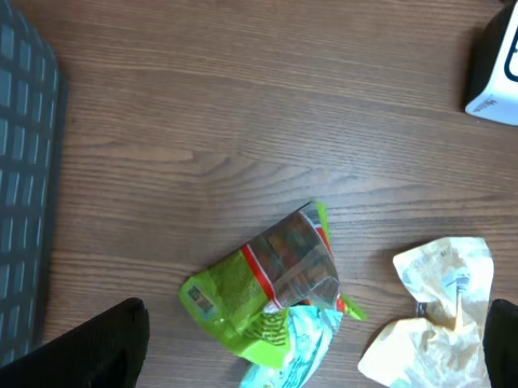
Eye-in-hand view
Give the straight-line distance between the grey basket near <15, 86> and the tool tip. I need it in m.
0.316 m.
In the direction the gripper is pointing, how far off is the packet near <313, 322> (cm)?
18.2 cm.
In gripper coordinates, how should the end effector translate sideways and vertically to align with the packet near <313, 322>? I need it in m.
Right: 0.002 m, then down: 0.190 m.
